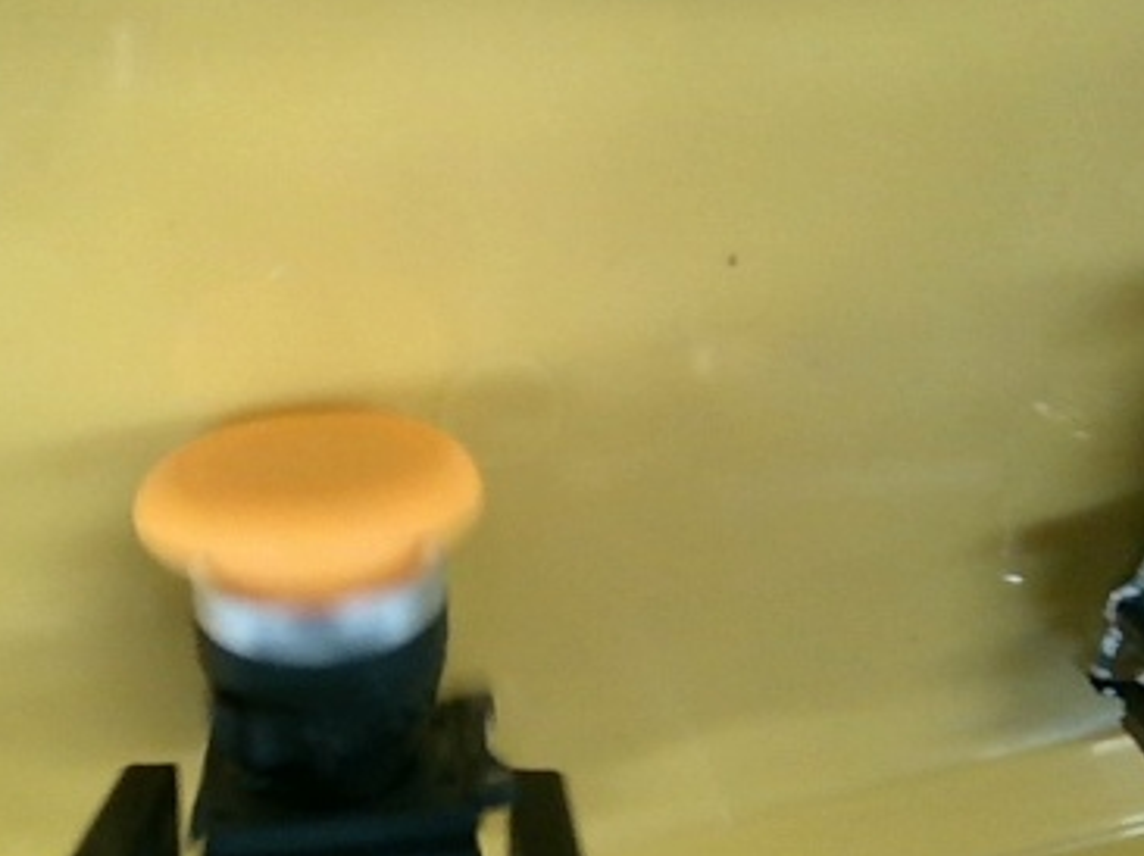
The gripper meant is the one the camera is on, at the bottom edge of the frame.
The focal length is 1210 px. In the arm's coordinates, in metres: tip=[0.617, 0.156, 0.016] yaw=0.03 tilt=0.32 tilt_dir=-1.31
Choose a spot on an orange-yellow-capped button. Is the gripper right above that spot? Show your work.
Orange-yellow-capped button: at (292, 507)
Going straight down, the gripper lands at: (350, 835)
Offset right in the image ≈ -0.004 m
Offset up in the image ≈ 0.053 m
Image right, in the arm's axes = (cos(yaw), sin(yaw)) = (cos(0.03), sin(0.03)) = (1.000, 0.030)
Image up, in the arm's axes = (-sin(yaw), cos(yaw)) = (-0.030, 1.000)
Move = offset right × image right + offset up × image up = -0.004 × (1.000, 0.030) + 0.053 × (-0.030, 1.000) = (-0.006, 0.053) m
Goal = tip + move = (0.617, 0.156) + (-0.006, 0.053) = (0.611, 0.209) m
Length of the move = √((-0.006)² + 0.053²) = 0.053 m
Lined up (within 0.02 m)? 0.053 ≥ 0.02, so no
